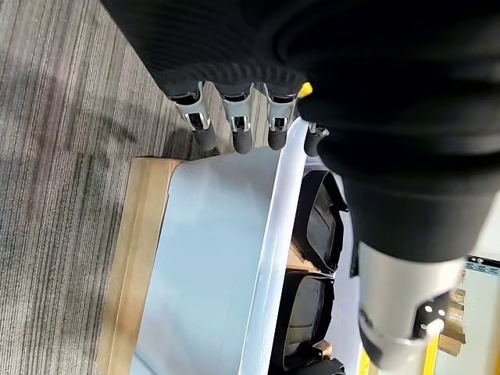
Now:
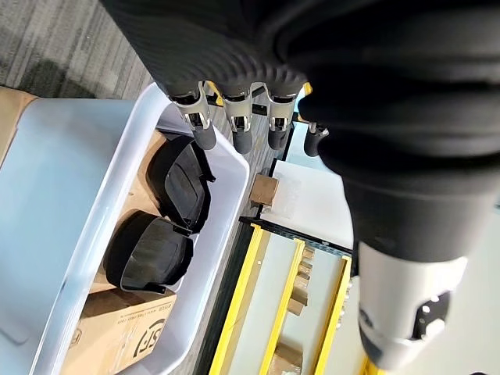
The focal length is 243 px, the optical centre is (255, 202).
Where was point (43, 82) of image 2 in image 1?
[179, 146]
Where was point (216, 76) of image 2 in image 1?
on the gripper
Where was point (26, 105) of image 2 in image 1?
[174, 170]
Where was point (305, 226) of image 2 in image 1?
hidden
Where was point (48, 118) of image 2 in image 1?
[193, 178]
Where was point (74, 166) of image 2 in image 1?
[225, 221]
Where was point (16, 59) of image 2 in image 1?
[158, 132]
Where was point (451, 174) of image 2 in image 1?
on the gripper
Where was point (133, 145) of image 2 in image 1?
[286, 192]
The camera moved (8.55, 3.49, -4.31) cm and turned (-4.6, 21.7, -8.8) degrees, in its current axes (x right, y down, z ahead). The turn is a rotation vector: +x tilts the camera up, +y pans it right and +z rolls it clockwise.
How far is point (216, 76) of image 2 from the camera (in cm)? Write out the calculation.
Match in image 1: it moves with the camera, so can't triangulate
Estimated depth ~ 9.1 cm
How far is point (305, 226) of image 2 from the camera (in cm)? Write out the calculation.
Match in image 1: hidden, so can't triangulate
Estimated depth ~ 189.4 cm
